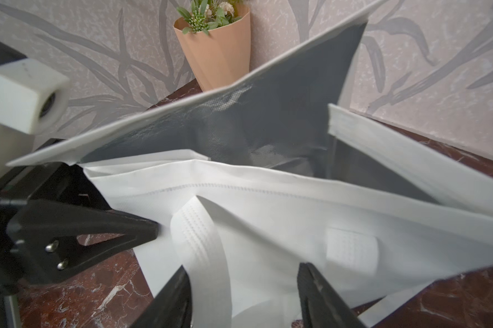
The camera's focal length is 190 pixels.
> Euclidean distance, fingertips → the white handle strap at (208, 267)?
Distance from the fingertips to the white handle strap at (208, 267): 2.1 cm.
